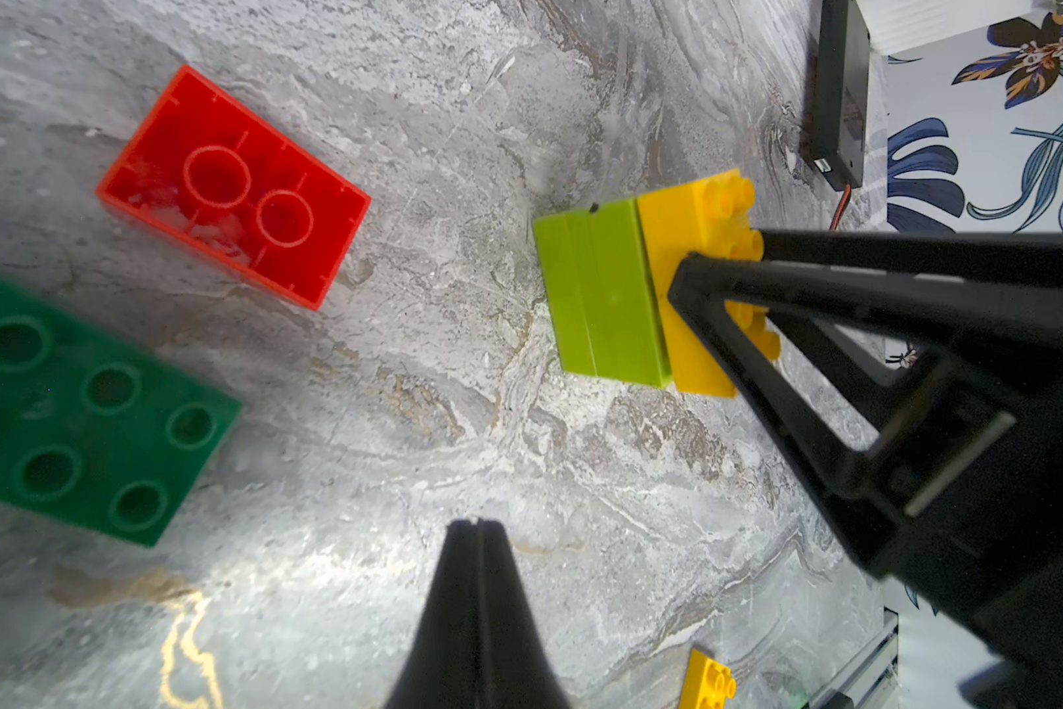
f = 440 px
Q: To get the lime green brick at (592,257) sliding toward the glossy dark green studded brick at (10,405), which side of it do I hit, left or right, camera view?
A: right
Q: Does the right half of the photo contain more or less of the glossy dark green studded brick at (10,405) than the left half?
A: less
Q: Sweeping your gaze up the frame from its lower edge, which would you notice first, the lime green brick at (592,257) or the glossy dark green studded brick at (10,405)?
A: the glossy dark green studded brick
